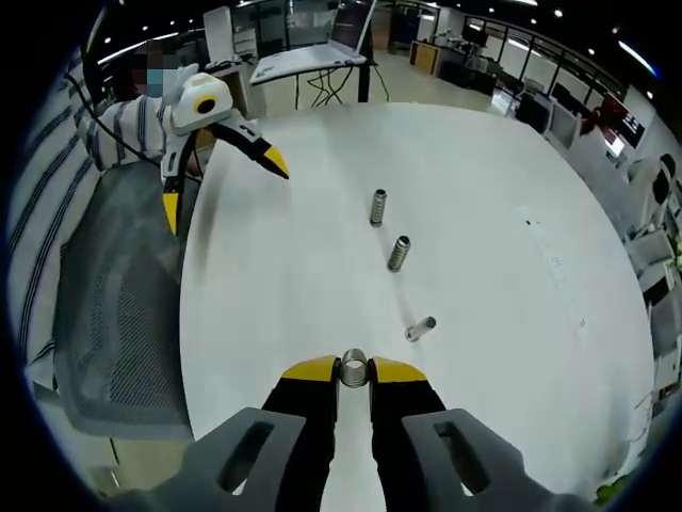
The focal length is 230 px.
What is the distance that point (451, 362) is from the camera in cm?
21.5

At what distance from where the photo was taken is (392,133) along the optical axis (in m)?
0.43

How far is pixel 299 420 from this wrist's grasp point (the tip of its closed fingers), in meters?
0.07

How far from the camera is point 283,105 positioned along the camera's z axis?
205.2 centimetres

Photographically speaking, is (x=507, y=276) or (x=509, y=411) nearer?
(x=509, y=411)

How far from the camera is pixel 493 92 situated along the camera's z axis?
2.90 m

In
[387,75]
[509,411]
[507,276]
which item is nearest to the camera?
[509,411]

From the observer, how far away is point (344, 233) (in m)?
0.29

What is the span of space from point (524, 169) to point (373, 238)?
48.5 cm

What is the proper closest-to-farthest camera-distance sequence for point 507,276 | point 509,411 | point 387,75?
point 509,411 < point 507,276 < point 387,75

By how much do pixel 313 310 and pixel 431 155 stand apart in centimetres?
36.7

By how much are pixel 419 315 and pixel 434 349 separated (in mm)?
43

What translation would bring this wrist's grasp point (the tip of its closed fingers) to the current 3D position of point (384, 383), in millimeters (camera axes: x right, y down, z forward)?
(10, -11, -43)

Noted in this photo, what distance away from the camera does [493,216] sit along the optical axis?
322mm

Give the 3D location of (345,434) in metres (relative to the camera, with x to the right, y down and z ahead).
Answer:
(-0.004, 0.174, 0.178)

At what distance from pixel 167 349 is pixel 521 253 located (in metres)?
0.55

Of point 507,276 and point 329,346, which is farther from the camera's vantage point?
point 507,276

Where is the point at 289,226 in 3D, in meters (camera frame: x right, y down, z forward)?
(-0.083, -0.047, 0.299)

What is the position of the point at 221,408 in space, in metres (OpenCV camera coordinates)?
(-0.144, 0.163, 0.181)

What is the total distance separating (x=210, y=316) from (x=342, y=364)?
0.20 metres

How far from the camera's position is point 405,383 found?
8.1 cm

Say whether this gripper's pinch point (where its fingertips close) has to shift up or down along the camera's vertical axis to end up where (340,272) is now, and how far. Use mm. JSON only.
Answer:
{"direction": "up", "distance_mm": 48}

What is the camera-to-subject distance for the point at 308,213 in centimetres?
31.0

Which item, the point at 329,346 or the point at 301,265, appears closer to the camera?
the point at 329,346

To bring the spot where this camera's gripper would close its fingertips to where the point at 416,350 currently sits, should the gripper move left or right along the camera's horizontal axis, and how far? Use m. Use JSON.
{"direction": "right", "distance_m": 0.067}

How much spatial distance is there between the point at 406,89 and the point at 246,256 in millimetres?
3527

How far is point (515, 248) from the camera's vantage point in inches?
11.52
